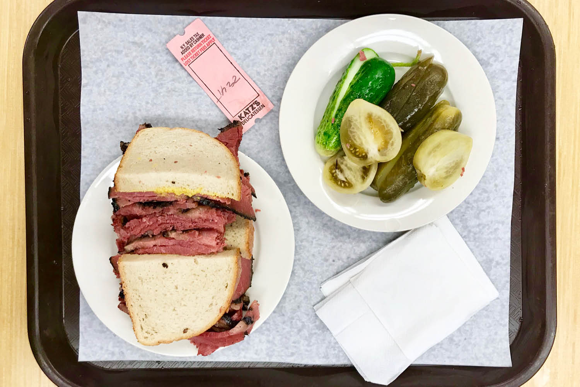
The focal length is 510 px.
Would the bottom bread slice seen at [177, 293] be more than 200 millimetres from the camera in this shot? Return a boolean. True
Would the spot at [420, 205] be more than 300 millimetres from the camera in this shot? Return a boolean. True
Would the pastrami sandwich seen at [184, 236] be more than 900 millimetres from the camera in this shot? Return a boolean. False
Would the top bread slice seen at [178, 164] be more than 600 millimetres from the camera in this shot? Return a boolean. False
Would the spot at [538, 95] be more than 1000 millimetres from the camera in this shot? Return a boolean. False
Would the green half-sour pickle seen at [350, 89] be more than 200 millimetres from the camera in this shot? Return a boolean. True
